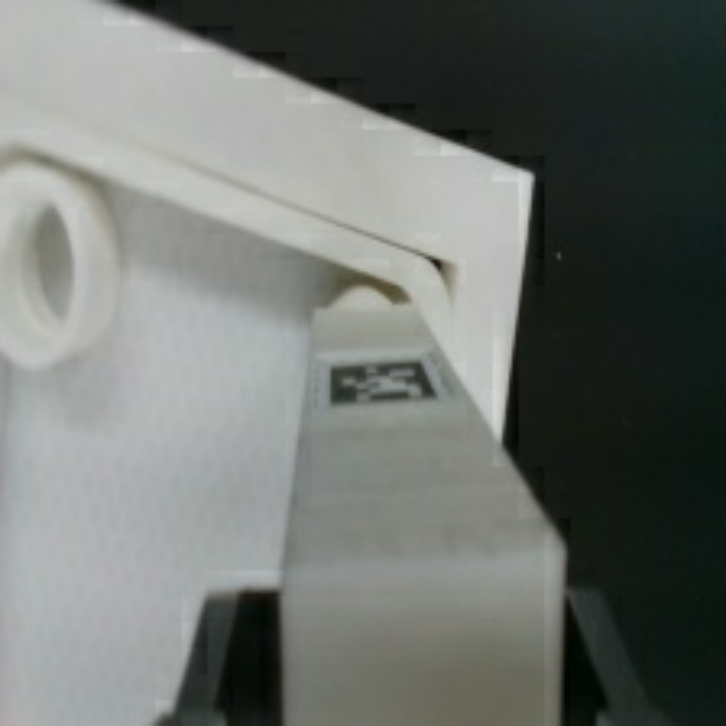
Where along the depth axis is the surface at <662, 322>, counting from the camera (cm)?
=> 19.6
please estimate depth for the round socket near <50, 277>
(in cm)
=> 17.8
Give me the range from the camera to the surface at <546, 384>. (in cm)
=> 19.5
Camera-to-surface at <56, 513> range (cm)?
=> 18.5
